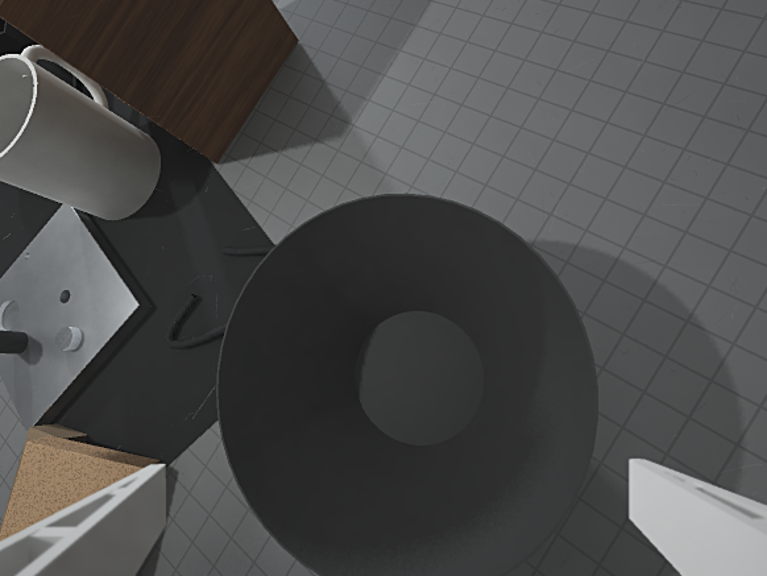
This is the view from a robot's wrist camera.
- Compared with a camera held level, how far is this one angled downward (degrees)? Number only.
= 71
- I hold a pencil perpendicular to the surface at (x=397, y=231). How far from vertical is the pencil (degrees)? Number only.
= 60
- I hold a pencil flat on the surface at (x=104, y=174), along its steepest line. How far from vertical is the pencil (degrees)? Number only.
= 0
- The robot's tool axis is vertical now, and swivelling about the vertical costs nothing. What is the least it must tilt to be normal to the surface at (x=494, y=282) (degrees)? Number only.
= 58
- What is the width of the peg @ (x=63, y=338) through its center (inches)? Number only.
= 0.7
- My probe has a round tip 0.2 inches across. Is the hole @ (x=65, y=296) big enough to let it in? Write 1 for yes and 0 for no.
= 1
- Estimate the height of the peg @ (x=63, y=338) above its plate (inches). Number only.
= 0.3
